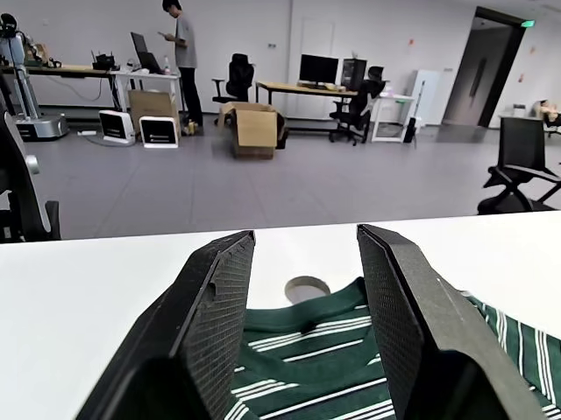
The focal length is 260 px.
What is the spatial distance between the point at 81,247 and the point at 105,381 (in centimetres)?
37.4

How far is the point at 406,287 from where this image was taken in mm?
61

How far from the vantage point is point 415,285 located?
61 millimetres

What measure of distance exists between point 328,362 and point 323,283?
103mm

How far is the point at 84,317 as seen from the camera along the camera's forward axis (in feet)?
0.855

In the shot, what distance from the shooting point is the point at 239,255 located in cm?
8.6

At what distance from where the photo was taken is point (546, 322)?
0.992ft

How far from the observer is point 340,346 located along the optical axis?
0.841 feet

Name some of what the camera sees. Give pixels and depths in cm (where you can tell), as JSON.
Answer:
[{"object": "collar", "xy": [308, 302], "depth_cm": 29.0}, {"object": "cardboard box", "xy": [255, 130]}]

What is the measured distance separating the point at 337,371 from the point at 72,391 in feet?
0.709

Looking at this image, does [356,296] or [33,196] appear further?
[33,196]

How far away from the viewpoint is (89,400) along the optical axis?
1.86 inches

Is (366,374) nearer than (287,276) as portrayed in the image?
Yes

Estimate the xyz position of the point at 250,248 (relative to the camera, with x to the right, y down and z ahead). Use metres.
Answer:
(-0.014, 0.009, 0.098)

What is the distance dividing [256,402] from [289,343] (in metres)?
0.059

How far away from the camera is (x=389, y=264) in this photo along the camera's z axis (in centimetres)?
6.8

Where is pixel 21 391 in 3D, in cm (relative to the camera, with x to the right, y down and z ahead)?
(-21.1, 13.3, 20.3)

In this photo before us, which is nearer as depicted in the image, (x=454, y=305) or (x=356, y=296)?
(x=454, y=305)
